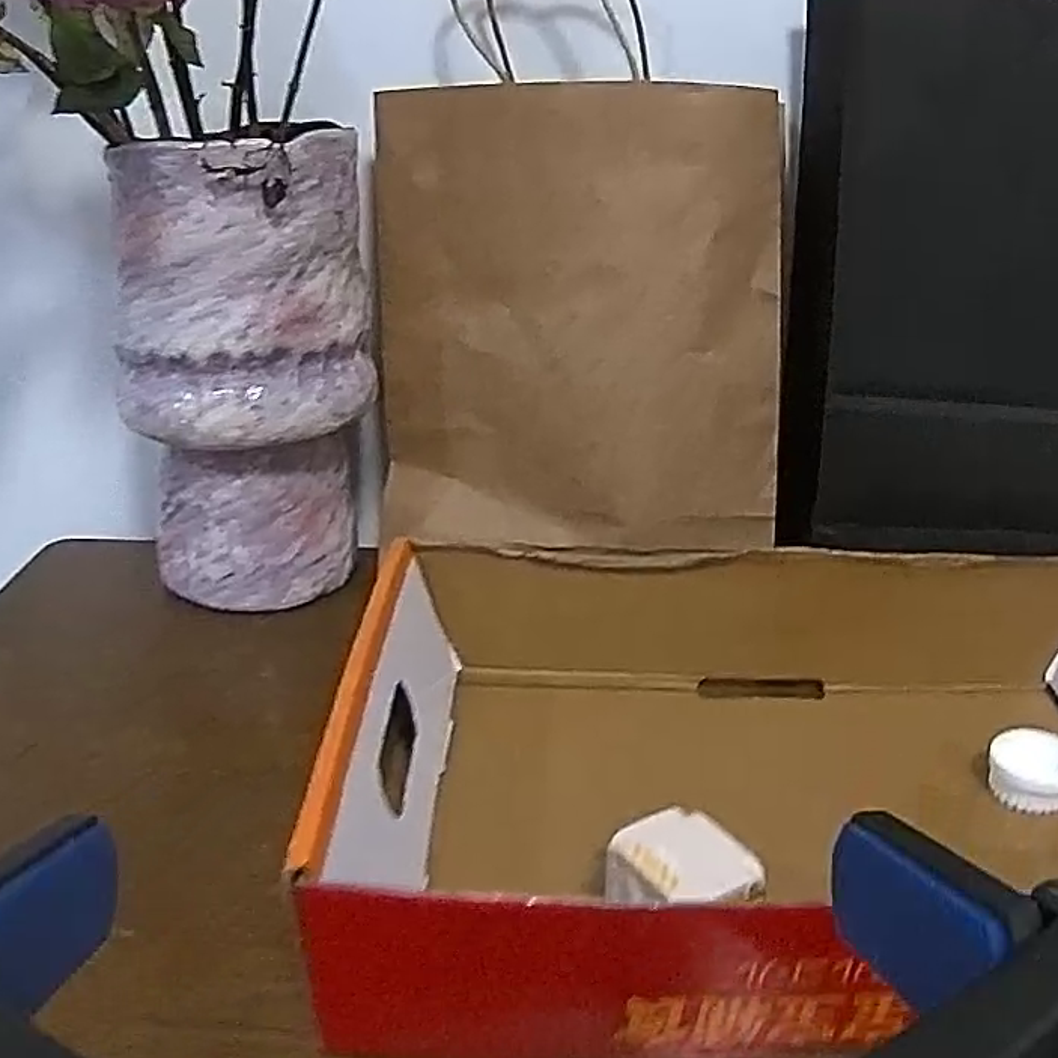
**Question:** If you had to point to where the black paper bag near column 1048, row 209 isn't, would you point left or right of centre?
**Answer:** left

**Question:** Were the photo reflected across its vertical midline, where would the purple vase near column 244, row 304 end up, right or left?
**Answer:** right

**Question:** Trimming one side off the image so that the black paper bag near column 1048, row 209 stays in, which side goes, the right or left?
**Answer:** left

